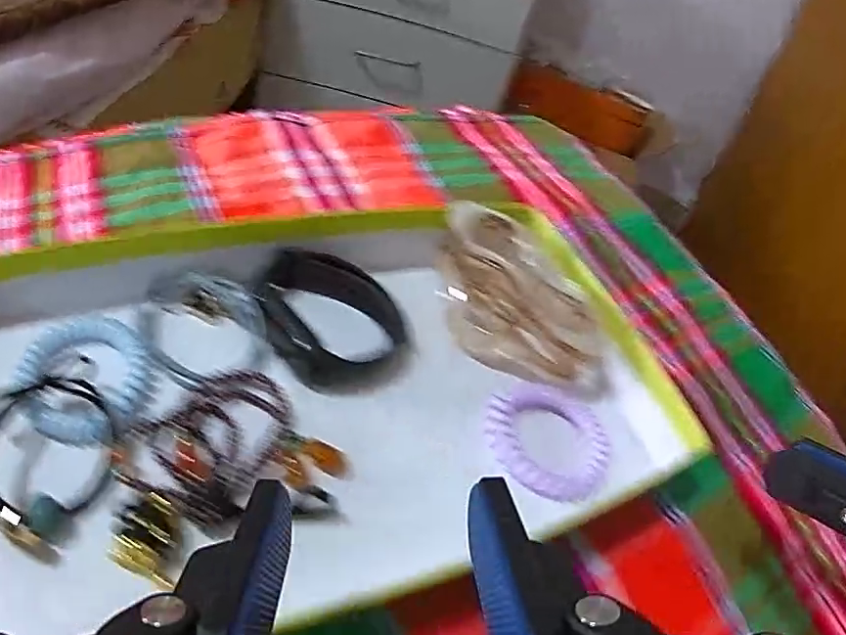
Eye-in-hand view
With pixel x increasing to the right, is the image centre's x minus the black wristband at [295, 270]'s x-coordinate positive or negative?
Positive.
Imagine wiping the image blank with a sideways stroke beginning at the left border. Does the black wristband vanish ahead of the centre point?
Yes.
